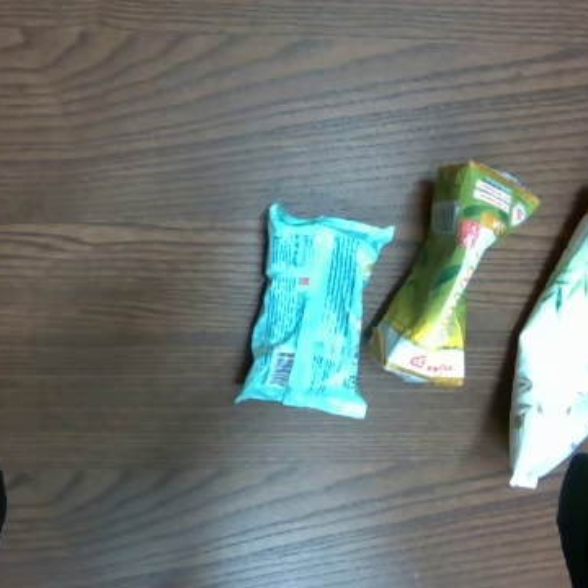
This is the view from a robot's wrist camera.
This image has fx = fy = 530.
What forward advance puts the fingertips level with the green packet at pixel (484, 204)? Measure in mm. Roughly is fine. 217 millimeters
How far to the left or right of where the gripper is pointing is the barcode at pixel (283, 361)? Measure in mm. Roughly is fine. 7 millimeters to the right
How much farther forward along the gripper's pointing direction is the barcode at pixel (283, 361) than the fingertips? Measure in mm. Roughly is fine. 207 millimeters
How far to the side of the end effector does the green packet at pixel (484, 204) lie? Measure in mm. Roughly is fine. 118 millimeters to the right
